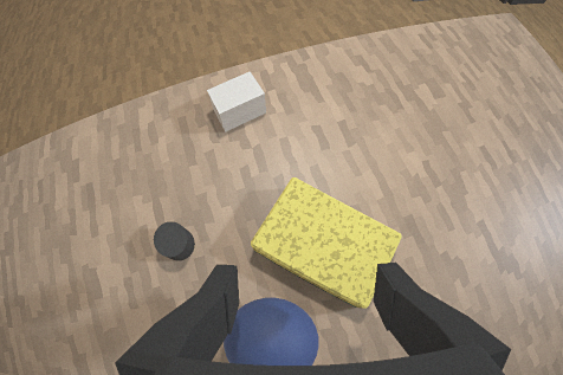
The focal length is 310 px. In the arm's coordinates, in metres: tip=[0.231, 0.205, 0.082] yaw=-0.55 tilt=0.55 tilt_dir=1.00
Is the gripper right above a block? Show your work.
Block: at (238, 101)
Where the gripper would land: (299, 290)
Offset right in the picture: about -0.055 m
Offset up in the picture: about 0.163 m
Picture right, in the arm's axes = (cos(yaw), sin(yaw)) = (cos(-0.55), sin(-0.55)) = (0.853, -0.523)
Picture up, in the arm's axes = (-sin(yaw), cos(yaw)) = (0.523, 0.853)
Move = offset right * picture right + offset up * picture up = -0.055 * (0.853, -0.523) + 0.163 * (0.523, 0.853) = (0.038, 0.168) m
Goal = tip + move = (0.231, 0.205) + (0.038, 0.168) = (0.269, 0.373) m
Length of the move = sqrt(0.038^2 + 0.168^2) = 0.172 m
Lined up (within 0.02 m)? 0.172 >= 0.02, so no
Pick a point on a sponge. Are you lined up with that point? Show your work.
Sponge: at (325, 243)
Where the gripper would land: (299, 290)
Offset right in the picture: about 0.019 m
Offset up in the picture: about 0.035 m
Picture right, in the arm's axes = (cos(yaw), sin(yaw)) = (cos(-0.55), sin(-0.55)) = (0.853, -0.523)
Picture up, in the arm's axes = (-sin(yaw), cos(yaw)) = (0.523, 0.853)
Move = offset right * picture right + offset up * picture up = 0.019 * (0.853, -0.523) + 0.035 * (0.523, 0.853) = (0.035, 0.020) m
Goal = tip + move = (0.231, 0.205) + (0.035, 0.020) = (0.266, 0.225) m
Length of the move = sqrt(0.035^2 + 0.020^2) = 0.040 m
Lined up (within 0.02 m)? 0.040 >= 0.02, so no
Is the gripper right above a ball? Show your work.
Ball: at (272, 335)
Where the gripper would land: (299, 290)
Offset right in the picture: about -0.019 m
Offset up in the picture: about -0.030 m
Picture right, in the arm's axes = (cos(yaw), sin(yaw)) = (cos(-0.55), sin(-0.55)) = (0.853, -0.523)
Picture up, in the arm's axes = (-sin(yaw), cos(yaw)) = (0.523, 0.853)
Move = offset right * picture right + offset up * picture up = -0.019 * (0.853, -0.523) + (-0.030) * (0.523, 0.853) = (-0.032, -0.016) m
Goal = tip + move = (0.231, 0.205) + (-0.032, -0.016) = (0.199, 0.189) m
Length of the move = sqrt((-0.032)^2 + (-0.016)^2) = 0.036 m
Lined up (within 0.02 m)? 0.036 >= 0.02, so no
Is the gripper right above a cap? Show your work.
Cap: at (174, 241)
Where the gripper would land: (299, 290)
Offset right in the picture: about -0.100 m
Offset up in the picture: about 0.034 m
Picture right, in the arm's axes = (cos(yaw), sin(yaw)) = (cos(-0.55), sin(-0.55)) = (0.853, -0.523)
Picture up, in the arm's axes = (-sin(yaw), cos(yaw)) = (0.523, 0.853)
Move = offset right * picture right + offset up * picture up = -0.100 * (0.853, -0.523) + 0.034 * (0.523, 0.853) = (-0.068, 0.081) m
Goal = tip + move = (0.231, 0.205) + (-0.068, 0.081) = (0.163, 0.286) m
Length of the move = sqrt((-0.068)^2 + 0.081^2) = 0.106 m
Lined up (within 0.02 m)? 0.106 >= 0.02, so no
